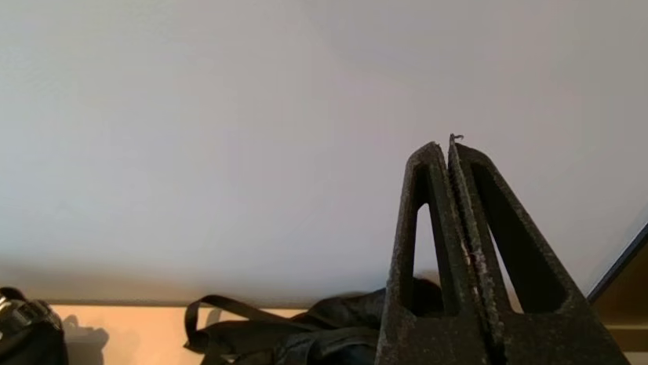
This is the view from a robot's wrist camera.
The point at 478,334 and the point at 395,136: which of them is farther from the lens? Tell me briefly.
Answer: The point at 395,136 sits farther back.
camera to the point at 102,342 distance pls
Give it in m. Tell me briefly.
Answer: Depth: 0.889m.
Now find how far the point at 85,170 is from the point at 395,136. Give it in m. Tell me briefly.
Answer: That's roughly 0.348m.
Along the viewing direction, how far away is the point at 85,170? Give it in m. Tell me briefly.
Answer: The point at 85,170 sits about 0.587m away.
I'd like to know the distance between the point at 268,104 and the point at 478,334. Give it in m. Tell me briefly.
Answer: Around 0.410m, point to point.
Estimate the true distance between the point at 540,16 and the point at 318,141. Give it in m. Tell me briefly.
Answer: Straight line: 0.236m.
